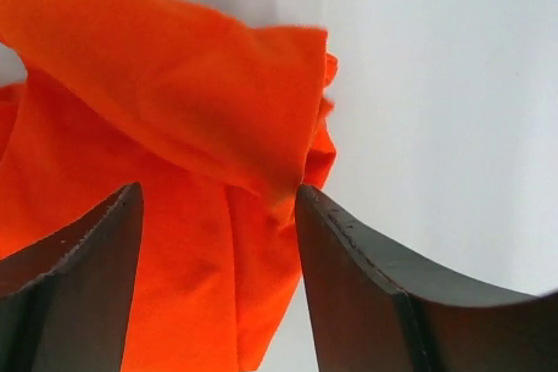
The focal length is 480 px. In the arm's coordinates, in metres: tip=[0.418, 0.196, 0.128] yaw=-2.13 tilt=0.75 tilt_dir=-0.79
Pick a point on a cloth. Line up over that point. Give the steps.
Cloth: pixel (217, 210)
Spot straight below the gripper: (199, 169)
Offset right in the image ≈ 0.010 m
Offset up in the image ≈ -0.021 m
Image right, in the arm's axes = (cos(yaw), sin(yaw)) = (cos(-2.13), sin(-2.13)) = (-0.531, -0.848)
Image up, in the arm's axes = (-sin(yaw), cos(yaw)) = (0.848, -0.531)
Move = offset right × image right + offset up × image up = 0.010 × (-0.531, -0.848) + (-0.021) × (0.848, -0.531) = (-0.023, 0.003) m
Goal = tip + move = (0.418, 0.196) + (-0.023, 0.003) = (0.395, 0.199) m
Distance to move = √((-0.023)² + 0.003²) = 0.023 m
Lined up before the move (within 0.02 m)? 0.023 ≥ 0.02, so no
